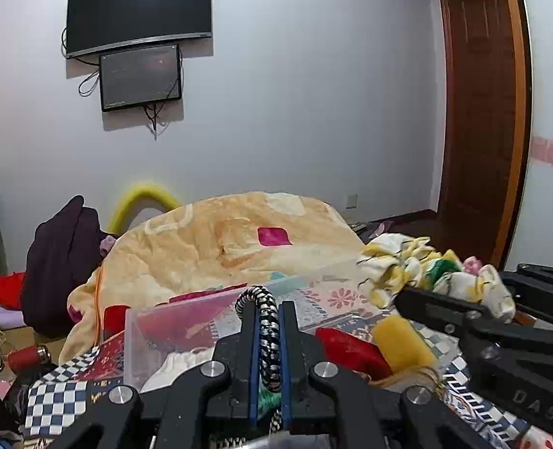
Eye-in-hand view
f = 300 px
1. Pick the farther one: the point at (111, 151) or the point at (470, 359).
point at (111, 151)
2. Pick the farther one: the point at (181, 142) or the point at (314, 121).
point at (314, 121)
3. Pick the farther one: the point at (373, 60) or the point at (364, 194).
point at (364, 194)
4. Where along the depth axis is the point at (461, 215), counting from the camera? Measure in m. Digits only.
2.02
